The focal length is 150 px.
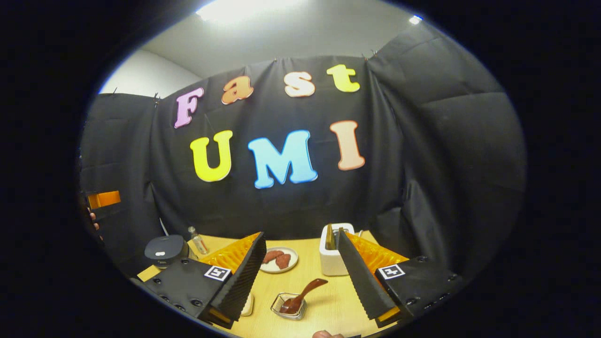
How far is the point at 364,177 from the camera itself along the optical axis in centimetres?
79.2

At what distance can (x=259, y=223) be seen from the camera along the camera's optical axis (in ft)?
2.635

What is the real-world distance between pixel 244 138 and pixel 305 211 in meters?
0.568

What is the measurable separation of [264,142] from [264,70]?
56.1 cm

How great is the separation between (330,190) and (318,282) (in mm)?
525

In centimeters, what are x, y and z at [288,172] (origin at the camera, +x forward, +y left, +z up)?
(77.8, 6.6, 0.1)

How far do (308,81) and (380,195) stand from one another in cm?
87.7

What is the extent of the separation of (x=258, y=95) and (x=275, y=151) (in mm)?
409

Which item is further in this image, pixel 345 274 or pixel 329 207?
pixel 329 207

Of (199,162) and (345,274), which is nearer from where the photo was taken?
(345,274)

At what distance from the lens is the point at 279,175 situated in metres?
0.773

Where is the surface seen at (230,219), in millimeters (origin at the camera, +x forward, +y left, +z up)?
(814, 440, -333)

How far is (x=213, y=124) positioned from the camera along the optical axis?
759 millimetres

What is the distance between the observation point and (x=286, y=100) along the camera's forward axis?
749 mm

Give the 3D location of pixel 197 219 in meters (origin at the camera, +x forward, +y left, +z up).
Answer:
(0.784, 0.702, -0.358)

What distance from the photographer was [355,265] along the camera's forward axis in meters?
0.086

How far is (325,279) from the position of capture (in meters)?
0.415

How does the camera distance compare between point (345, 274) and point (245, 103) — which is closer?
point (345, 274)

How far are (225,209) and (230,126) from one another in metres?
0.563

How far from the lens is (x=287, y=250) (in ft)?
2.050

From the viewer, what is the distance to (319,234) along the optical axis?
78.8cm
